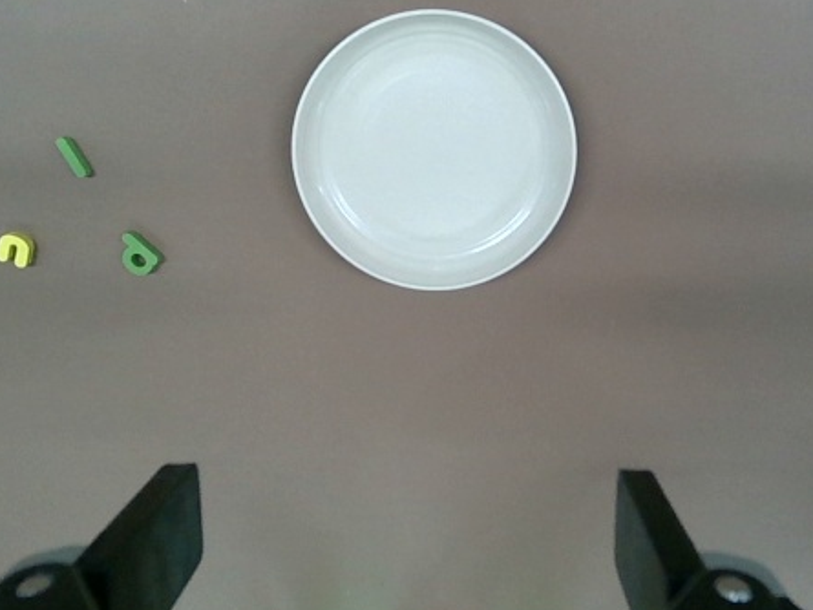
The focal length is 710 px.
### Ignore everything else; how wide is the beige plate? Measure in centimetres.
About 20.1 cm

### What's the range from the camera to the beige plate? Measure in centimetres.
About 51.5 cm

